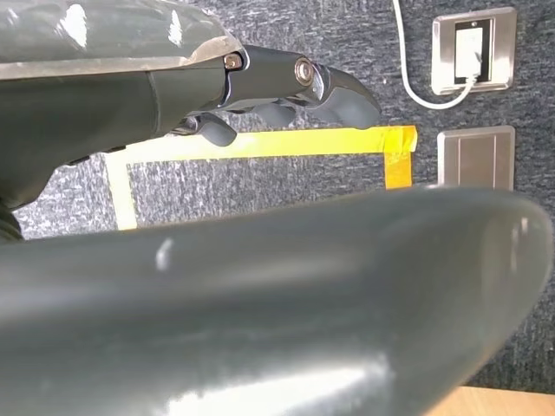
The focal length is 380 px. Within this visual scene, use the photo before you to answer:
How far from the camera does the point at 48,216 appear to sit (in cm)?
80.5

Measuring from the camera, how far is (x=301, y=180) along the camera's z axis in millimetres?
709

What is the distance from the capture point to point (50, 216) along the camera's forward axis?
2.639 ft

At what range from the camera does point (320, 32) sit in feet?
2.084

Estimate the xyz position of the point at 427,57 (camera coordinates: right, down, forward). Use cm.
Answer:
(25.1, -25.1, 62.8)

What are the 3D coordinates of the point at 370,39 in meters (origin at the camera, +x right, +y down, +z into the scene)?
(0.156, -0.282, 0.629)

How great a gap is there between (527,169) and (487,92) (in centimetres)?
15.6

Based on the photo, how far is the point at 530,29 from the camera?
597 millimetres

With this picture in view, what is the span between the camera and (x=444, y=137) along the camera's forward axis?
65.6 centimetres

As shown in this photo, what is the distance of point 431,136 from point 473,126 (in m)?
0.071

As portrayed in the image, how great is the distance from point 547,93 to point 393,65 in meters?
0.256

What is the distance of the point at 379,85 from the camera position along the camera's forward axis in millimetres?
648

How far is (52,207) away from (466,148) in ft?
2.726

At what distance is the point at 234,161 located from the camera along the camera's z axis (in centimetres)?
71.3

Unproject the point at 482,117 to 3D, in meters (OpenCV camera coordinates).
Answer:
(0.350, -0.155, 0.642)

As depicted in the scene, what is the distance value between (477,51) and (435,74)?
0.070 metres

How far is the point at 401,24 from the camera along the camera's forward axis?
24.24 inches

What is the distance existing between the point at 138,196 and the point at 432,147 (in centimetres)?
57.0
